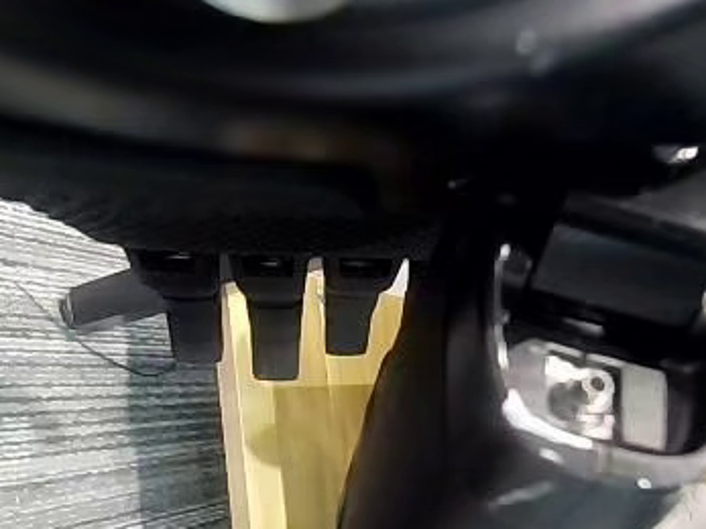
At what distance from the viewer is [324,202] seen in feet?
0.250

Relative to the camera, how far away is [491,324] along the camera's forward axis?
0.060m

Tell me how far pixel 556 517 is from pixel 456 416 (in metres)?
0.015

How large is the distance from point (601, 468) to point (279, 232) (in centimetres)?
5.2

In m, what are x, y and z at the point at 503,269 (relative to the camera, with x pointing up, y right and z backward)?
(-0.001, 0.015, -0.062)

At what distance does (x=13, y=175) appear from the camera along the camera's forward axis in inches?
2.71

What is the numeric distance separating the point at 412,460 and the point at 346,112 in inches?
1.55

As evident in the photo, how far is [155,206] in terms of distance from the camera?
0.078 metres

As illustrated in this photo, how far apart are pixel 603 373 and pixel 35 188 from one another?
0.064m

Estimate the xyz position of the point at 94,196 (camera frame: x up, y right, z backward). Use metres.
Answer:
(0.008, -0.030, -0.074)

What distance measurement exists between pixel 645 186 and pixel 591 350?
17 mm

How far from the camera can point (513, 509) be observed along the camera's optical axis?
6.0cm

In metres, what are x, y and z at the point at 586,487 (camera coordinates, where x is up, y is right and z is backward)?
(-0.021, 0.022, -0.056)

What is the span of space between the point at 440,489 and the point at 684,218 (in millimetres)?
37

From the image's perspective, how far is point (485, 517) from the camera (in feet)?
0.207

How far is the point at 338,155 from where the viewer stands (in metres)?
0.066

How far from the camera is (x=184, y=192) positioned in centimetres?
7.4

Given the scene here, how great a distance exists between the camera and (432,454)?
0.217 feet
